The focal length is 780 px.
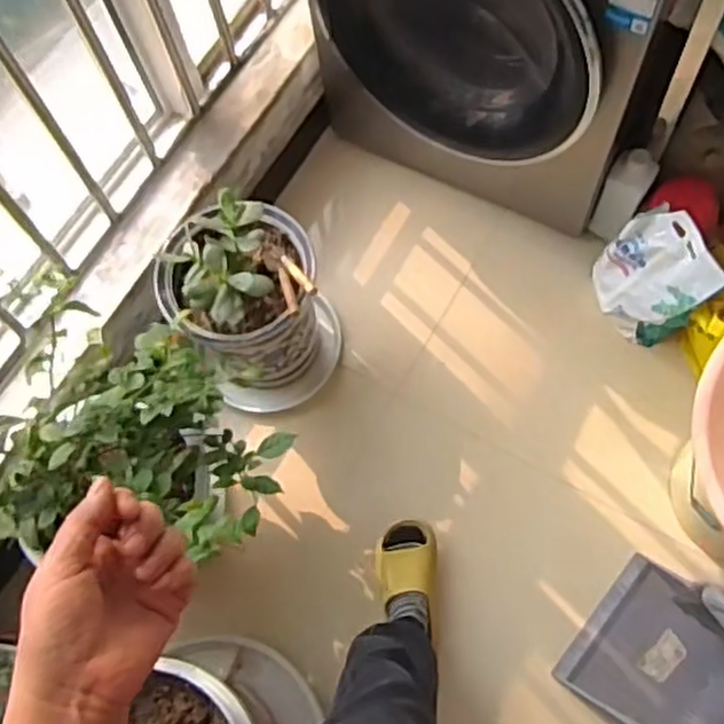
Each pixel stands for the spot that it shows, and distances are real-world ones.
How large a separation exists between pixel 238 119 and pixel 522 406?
75.3cm

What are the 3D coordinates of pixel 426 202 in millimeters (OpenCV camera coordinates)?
(132, -323, 1591)

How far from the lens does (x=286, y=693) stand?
127.4 cm

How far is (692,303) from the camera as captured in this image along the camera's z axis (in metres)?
1.262

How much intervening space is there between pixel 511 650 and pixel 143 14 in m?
1.181

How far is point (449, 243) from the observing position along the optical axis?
1569 millimetres

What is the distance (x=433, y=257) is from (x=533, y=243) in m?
0.198

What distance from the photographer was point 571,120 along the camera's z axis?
118.1 centimetres

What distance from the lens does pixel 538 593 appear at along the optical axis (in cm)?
132.6

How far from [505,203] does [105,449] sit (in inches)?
35.30

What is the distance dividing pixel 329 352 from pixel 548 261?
0.461 metres

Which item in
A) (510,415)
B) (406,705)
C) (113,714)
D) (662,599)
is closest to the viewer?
(113,714)

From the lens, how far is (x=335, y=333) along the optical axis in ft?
4.968

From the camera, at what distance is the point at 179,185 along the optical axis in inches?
56.24

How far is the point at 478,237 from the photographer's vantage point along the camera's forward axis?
156.3 centimetres

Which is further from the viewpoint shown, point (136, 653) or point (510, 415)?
point (510, 415)

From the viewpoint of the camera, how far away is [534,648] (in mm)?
1297

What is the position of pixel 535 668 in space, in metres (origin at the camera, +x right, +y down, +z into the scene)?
(0.291, 0.514, 1.285)

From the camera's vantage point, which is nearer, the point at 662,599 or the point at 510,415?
the point at 662,599

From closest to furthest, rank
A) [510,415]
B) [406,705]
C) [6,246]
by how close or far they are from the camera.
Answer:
[406,705] < [6,246] < [510,415]

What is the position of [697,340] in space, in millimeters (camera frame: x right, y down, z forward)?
(581, -37, 1336)

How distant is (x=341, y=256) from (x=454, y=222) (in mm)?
621

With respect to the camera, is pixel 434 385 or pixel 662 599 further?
pixel 434 385
